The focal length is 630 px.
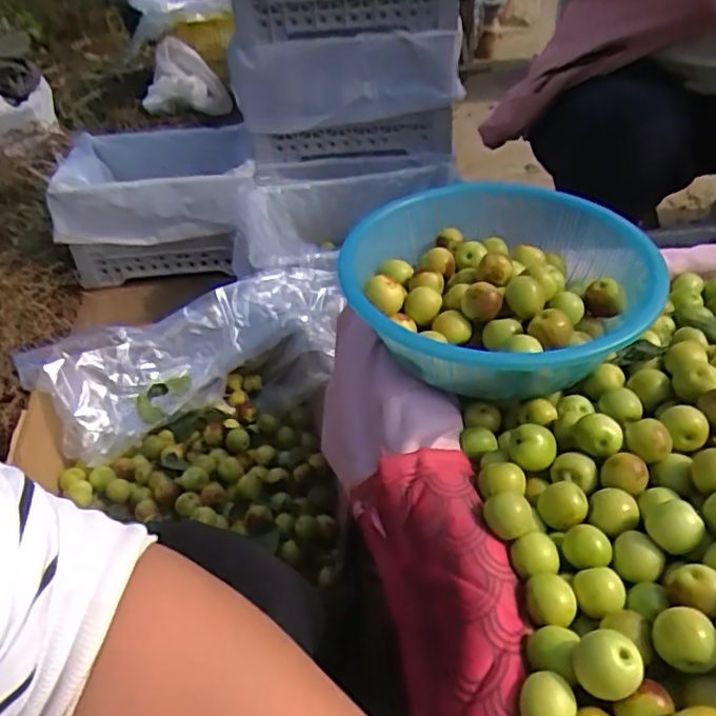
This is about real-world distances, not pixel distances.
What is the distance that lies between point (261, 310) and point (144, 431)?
257mm

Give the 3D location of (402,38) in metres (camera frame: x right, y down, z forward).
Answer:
(0.089, -0.636, 1.260)

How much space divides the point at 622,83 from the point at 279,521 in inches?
31.45

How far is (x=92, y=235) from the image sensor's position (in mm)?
1500

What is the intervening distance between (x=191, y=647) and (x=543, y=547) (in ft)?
0.837

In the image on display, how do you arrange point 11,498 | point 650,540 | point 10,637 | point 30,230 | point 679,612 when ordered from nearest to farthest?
point 10,637, point 11,498, point 679,612, point 650,540, point 30,230

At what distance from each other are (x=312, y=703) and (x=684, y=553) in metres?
0.268

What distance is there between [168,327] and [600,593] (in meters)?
0.782

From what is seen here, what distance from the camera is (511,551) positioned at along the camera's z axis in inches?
17.07

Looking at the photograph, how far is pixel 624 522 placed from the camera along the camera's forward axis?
434 millimetres

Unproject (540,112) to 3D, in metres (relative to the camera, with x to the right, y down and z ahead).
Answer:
(0.288, -0.387, 0.997)

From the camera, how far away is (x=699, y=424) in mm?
472

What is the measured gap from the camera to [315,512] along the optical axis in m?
0.868

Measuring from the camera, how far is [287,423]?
993 mm

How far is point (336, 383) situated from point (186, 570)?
0.411 metres

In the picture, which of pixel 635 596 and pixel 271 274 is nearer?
pixel 635 596

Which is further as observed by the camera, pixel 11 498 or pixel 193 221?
pixel 193 221

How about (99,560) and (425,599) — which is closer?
(99,560)

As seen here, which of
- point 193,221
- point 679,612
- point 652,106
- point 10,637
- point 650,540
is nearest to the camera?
point 10,637

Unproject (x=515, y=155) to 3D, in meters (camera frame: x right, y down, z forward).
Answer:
(0.408, -0.525, 1.639)

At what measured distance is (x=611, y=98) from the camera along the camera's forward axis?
0.953 meters

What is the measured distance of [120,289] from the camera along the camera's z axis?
5.153 ft

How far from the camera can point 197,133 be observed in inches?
68.76
